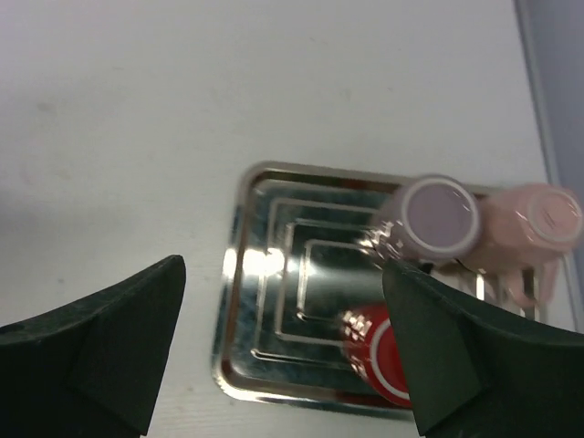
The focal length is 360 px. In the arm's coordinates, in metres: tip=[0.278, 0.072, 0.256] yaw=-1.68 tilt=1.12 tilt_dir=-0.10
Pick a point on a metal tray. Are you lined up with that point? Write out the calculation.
Metal tray: pixel (228, 301)
Where the gripper would land if it went straight down: (293, 291)
Error right in the image ~ -0.070 m
Error up in the image ~ -0.011 m
Image right, in the arm's axes = (cos(yaw), sin(yaw)) = (cos(-1.68), sin(-1.68)) = (-0.109, -0.994)
Image up, in the arm's axes = (-sin(yaw), cos(yaw)) = (0.994, -0.109)
Move = error right * image right + error up * image up = -0.070 * (-0.109, -0.994) + (-0.011) * (0.994, -0.109) = (-0.003, 0.071) m
New position = tip + move = (0.278, 0.072) + (-0.003, 0.071) = (0.275, 0.143) m
Length of the move = sqrt((-0.003)**2 + 0.071**2) = 0.071 m
Lined up (within 0.02 m)? 0.071 >= 0.02, so no
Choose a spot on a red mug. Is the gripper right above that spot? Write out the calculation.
Red mug: pixel (383, 360)
Where the gripper would land if it went straight down: (293, 291)
Error right in the image ~ 0.076 m
Error up in the image ~ -0.060 m
Image right, in the arm's axes = (cos(yaw), sin(yaw)) = (cos(-1.68), sin(-1.68)) = (-0.109, -0.994)
Image up, in the arm's axes = (-sin(yaw), cos(yaw)) = (0.994, -0.109)
Move = error right * image right + error up * image up = 0.076 * (-0.109, -0.994) + (-0.060) * (0.994, -0.109) = (-0.068, -0.069) m
New position = tip + move = (0.278, 0.072) + (-0.068, -0.069) = (0.210, 0.003) m
Length of the move = sqrt((-0.068)**2 + (-0.069)**2) = 0.097 m
Lined up (within 0.02 m)? 0.097 >= 0.02, so no
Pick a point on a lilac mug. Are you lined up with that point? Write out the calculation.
Lilac mug: pixel (438, 219)
Where the gripper would land if it went straight down: (293, 291)
Error right in the image ~ 0.133 m
Error up in the image ~ 0.060 m
Image right, in the arm's axes = (cos(yaw), sin(yaw)) = (cos(-1.68), sin(-1.68)) = (-0.109, -0.994)
Image up, in the arm's axes = (-sin(yaw), cos(yaw)) = (0.994, -0.109)
Move = error right * image right + error up * image up = 0.133 * (-0.109, -0.994) + 0.060 * (0.994, -0.109) = (0.045, -0.139) m
New position = tip + move = (0.278, 0.072) + (0.045, -0.139) = (0.323, -0.067) m
Length of the move = sqrt(0.045**2 + (-0.139)**2) = 0.146 m
Lined up (within 0.02 m)? 0.146 >= 0.02, so no
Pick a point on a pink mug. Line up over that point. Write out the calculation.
Pink mug: pixel (538, 224)
Where the gripper would land if it went straight down: (293, 291)
Error right in the image ~ 0.207 m
Error up in the image ~ 0.050 m
Image right, in the arm's axes = (cos(yaw), sin(yaw)) = (cos(-1.68), sin(-1.68)) = (-0.109, -0.994)
Image up, in the arm's axes = (-sin(yaw), cos(yaw)) = (0.994, -0.109)
Move = error right * image right + error up * image up = 0.207 * (-0.109, -0.994) + 0.050 * (0.994, -0.109) = (0.027, -0.211) m
New position = tip + move = (0.278, 0.072) + (0.027, -0.211) = (0.305, -0.139) m
Length of the move = sqrt(0.027**2 + (-0.211)**2) = 0.213 m
Lined up before moving (within 0.02 m)? 0.213 >= 0.02, so no
